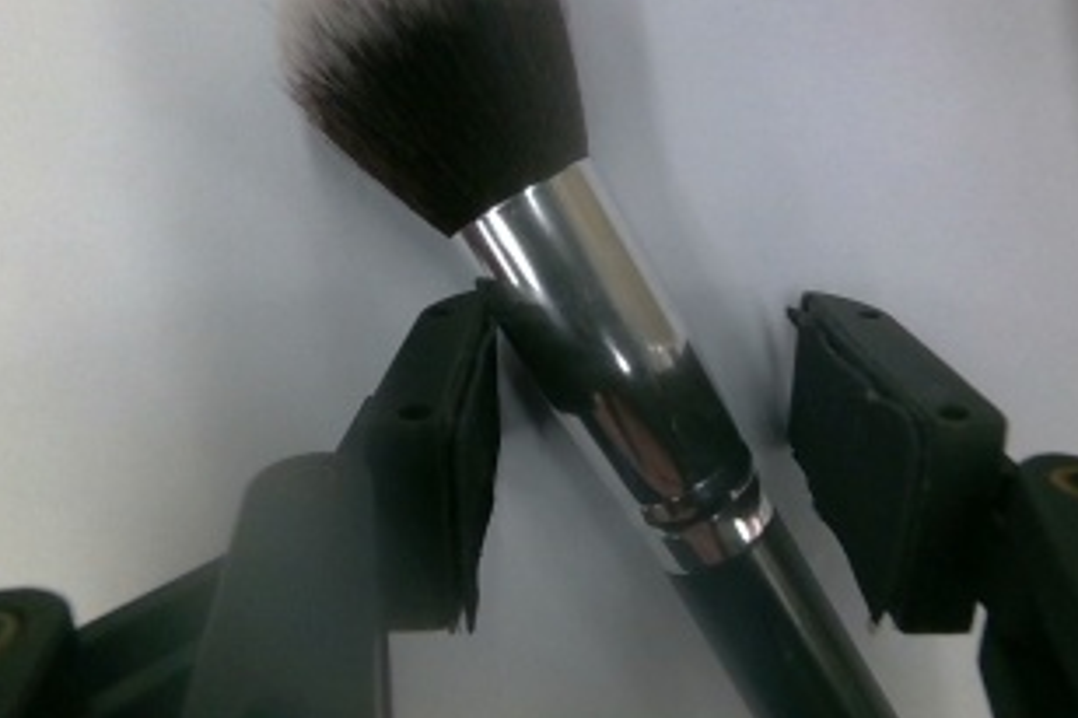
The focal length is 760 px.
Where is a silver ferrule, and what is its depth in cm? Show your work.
Location: (593, 330)
Opposite edges: (518, 197), (721, 557)
Apparent size = sqrt((721 - 518)^2 + (557 - 197)^2) = 413 px
True size: about 5.2 cm
Depth = focal length * true size / apparent size = 760 * 5.2 / 413 = 9.6 cm
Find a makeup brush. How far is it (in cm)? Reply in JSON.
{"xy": [428, 61], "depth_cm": 8.5}
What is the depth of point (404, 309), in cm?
11.1
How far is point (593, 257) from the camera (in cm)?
9.1
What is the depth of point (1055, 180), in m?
0.11
